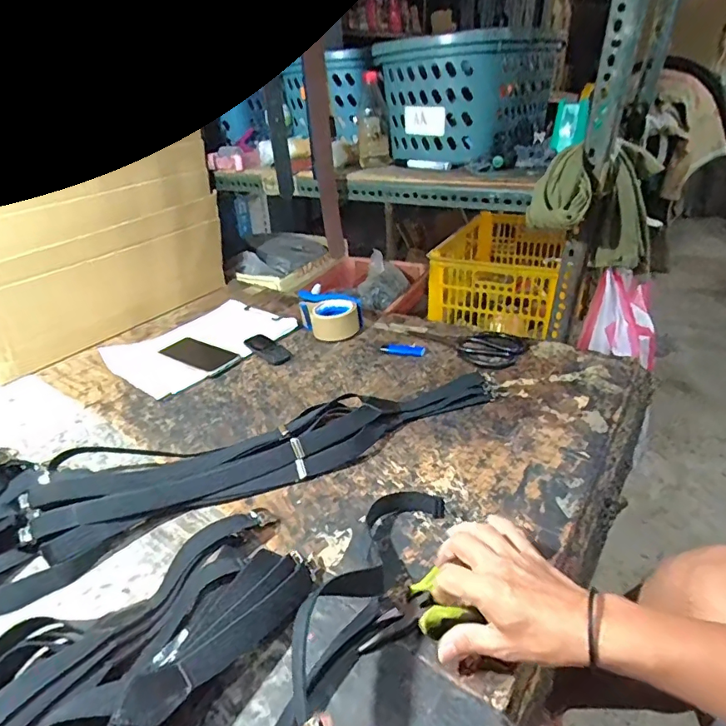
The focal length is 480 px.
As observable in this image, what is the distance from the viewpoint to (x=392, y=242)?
8.741 ft

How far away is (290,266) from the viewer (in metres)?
1.36

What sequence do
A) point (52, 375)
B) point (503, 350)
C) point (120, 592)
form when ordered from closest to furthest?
1. point (120, 592)
2. point (503, 350)
3. point (52, 375)

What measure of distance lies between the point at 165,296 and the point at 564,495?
938mm

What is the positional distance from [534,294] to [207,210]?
733mm

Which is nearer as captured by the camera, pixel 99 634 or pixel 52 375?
pixel 99 634

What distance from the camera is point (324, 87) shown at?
800 mm

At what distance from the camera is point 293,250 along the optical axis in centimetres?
141.4

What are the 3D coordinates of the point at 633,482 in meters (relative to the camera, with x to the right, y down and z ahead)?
(0.862, 0.381, 1.539)

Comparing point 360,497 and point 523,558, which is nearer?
point 523,558

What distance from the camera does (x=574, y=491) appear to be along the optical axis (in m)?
0.55

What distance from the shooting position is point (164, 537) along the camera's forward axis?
56.4 centimetres

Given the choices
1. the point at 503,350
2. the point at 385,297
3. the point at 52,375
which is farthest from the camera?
the point at 385,297

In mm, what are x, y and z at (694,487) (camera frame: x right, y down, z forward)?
(1025, 385, 1490)

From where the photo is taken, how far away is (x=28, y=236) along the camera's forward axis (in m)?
0.84

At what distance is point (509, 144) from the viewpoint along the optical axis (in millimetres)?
865

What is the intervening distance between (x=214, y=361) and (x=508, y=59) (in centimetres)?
70.8

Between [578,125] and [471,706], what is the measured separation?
0.79 metres

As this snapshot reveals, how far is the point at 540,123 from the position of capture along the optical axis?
92.0 centimetres

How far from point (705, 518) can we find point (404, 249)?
1861mm

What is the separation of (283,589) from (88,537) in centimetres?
23.5

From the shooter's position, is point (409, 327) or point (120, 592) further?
point (409, 327)

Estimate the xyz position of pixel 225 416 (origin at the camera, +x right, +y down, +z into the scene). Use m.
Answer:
(-0.219, 0.086, 0.768)
